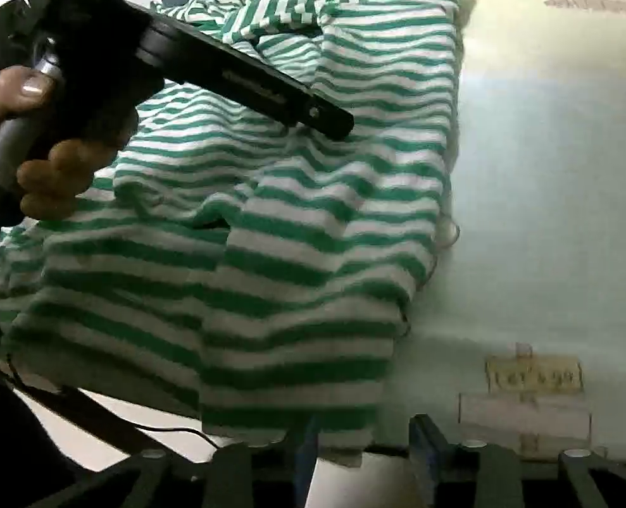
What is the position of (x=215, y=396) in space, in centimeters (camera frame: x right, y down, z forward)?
(-4.2, 5.9, 18.9)

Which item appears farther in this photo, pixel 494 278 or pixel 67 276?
pixel 67 276

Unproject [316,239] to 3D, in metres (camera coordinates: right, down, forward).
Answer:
(0.002, -0.007, 0.222)

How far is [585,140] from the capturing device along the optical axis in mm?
246

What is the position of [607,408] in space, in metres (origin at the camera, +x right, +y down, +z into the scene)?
(0.113, 0.058, 0.148)

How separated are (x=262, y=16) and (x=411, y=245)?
29.7 cm

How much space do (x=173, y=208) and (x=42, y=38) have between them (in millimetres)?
131

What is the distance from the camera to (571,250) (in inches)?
7.82

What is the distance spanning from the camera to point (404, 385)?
6.98 inches

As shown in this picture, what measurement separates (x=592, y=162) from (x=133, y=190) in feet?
0.933

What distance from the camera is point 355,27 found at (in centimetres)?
35.9

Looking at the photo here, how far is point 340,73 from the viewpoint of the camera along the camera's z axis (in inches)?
12.58

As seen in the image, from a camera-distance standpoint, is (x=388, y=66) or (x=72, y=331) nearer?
(x=72, y=331)

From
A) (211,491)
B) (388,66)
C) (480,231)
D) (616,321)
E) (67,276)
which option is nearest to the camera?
(211,491)

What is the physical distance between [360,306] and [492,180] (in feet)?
0.360

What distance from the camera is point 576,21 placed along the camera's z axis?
35.6 centimetres

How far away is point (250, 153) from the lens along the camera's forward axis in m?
0.290

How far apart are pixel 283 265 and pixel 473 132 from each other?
146 mm

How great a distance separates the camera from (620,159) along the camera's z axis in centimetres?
23.0

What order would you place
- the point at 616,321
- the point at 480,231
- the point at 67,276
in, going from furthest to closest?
the point at 67,276
the point at 480,231
the point at 616,321

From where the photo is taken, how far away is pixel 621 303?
0.570ft

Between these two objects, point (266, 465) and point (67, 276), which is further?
point (67, 276)

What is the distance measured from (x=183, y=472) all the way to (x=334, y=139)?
0.216 meters
